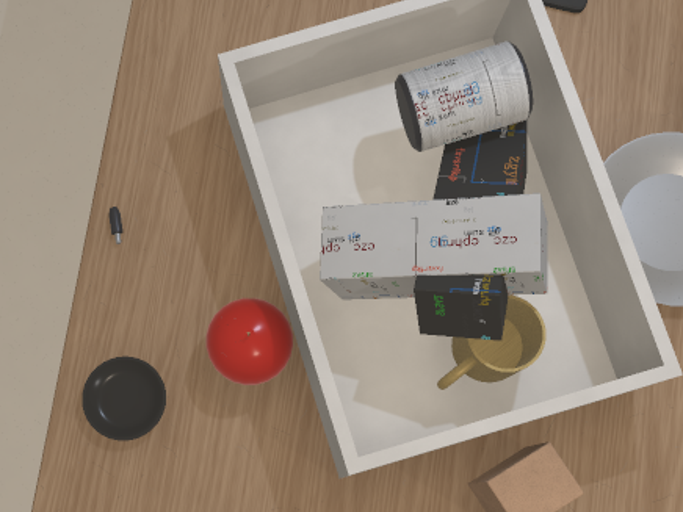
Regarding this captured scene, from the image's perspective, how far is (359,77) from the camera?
1062 mm

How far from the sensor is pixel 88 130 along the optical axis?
200.3 cm

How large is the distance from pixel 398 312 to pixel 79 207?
1129 mm

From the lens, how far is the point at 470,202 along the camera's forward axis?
88.0 cm

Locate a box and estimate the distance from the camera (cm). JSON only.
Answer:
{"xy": [433, 245], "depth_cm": 87.9}

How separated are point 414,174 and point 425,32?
13.9cm

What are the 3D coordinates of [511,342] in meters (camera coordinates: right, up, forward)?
(0.166, -0.085, 1.000)

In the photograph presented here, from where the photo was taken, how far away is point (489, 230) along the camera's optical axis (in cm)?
86.9

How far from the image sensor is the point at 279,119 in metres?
1.045

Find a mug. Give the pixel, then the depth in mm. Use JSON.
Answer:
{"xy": [502, 354], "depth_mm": 997}

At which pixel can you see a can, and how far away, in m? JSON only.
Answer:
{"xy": [464, 96], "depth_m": 0.924}

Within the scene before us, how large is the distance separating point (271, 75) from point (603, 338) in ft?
1.357

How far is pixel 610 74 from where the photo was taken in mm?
1083

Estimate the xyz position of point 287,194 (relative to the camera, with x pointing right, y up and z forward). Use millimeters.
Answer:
(-55, 62, 1026)

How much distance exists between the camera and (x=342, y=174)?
3.396 feet

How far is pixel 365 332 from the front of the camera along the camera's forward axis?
0.997 metres

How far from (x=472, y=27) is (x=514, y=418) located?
1.326 feet
